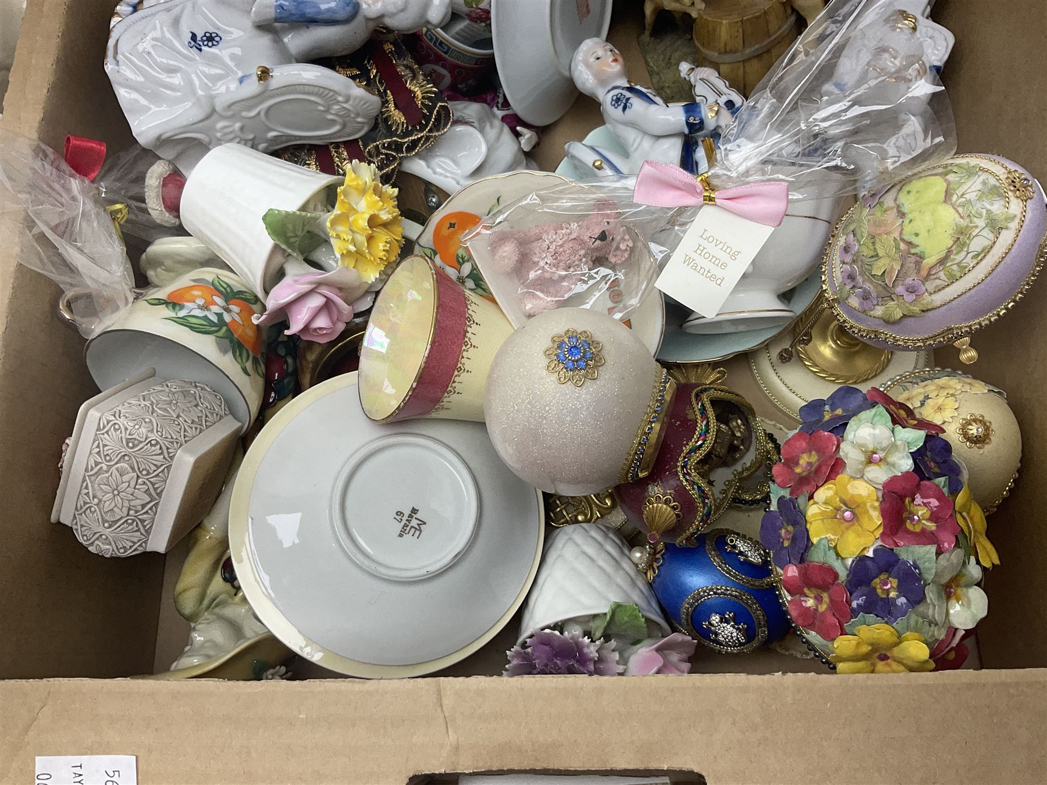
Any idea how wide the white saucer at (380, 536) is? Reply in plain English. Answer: That'd be about 135 millimetres.
